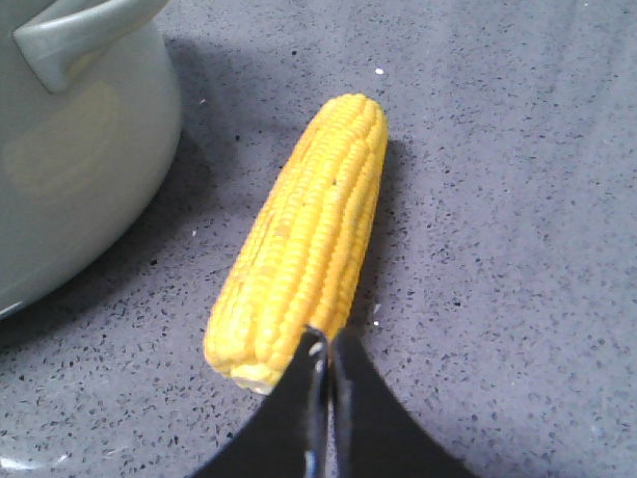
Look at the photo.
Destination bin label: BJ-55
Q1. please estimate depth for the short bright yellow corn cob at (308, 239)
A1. 197 millimetres

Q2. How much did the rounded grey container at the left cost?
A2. I can't tell its price from a photo.

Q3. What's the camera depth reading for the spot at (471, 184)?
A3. 269 millimetres

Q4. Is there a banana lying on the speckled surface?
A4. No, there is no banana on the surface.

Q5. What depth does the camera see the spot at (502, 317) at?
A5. 219 millimetres

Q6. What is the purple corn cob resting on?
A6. The cob is yellow, and it rests on a speckled grey surface.

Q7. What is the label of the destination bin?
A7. BJ-55

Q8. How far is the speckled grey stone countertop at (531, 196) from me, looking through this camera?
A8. 259 millimetres

